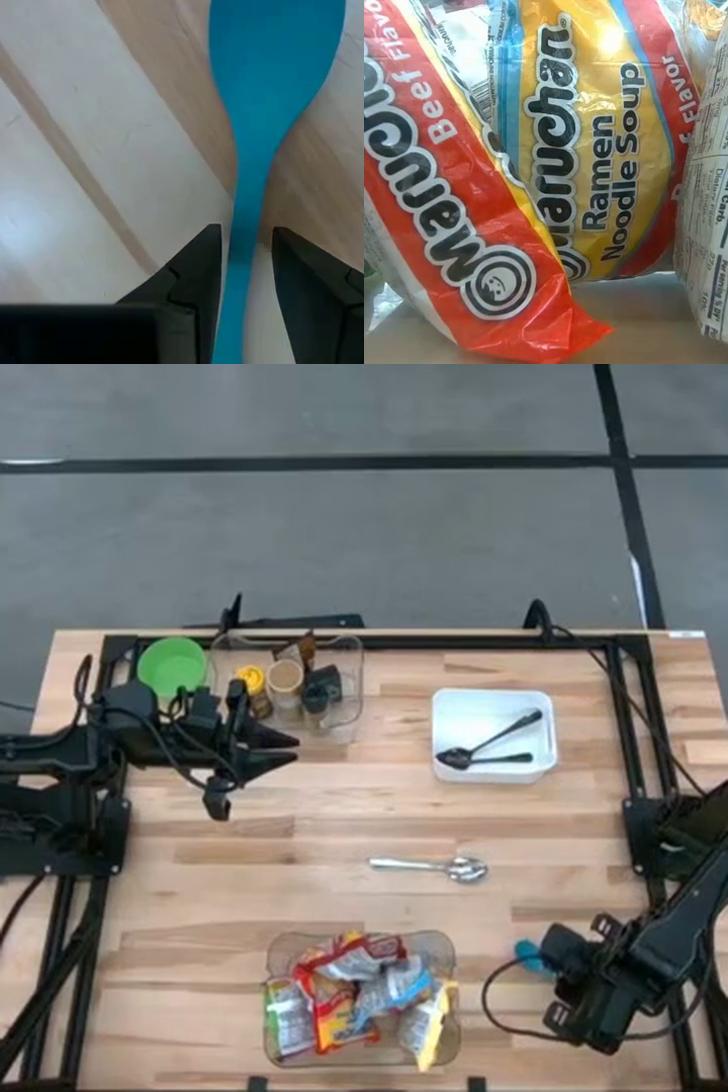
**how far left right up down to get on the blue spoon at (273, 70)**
About 0.2 in to the right and 2.1 in up.

